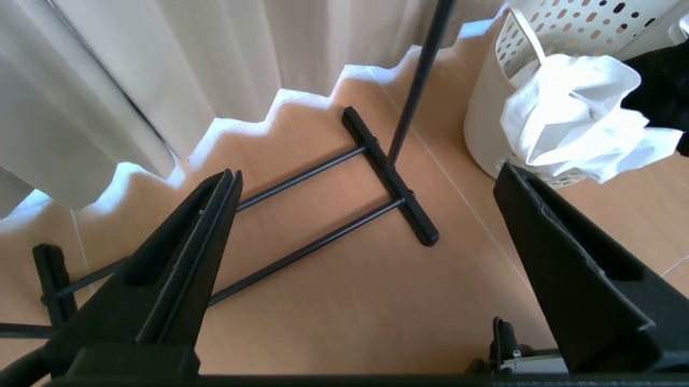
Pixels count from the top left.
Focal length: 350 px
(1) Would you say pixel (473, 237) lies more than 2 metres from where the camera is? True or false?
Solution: False.
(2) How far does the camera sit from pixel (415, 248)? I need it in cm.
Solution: Roughly 80.5 centimetres.
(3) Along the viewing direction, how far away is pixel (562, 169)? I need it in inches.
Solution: Roughly 23.5 inches.
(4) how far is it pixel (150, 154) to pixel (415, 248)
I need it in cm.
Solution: Roughly 60.2 centimetres.
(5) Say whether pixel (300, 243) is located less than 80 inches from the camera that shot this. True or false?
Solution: True.
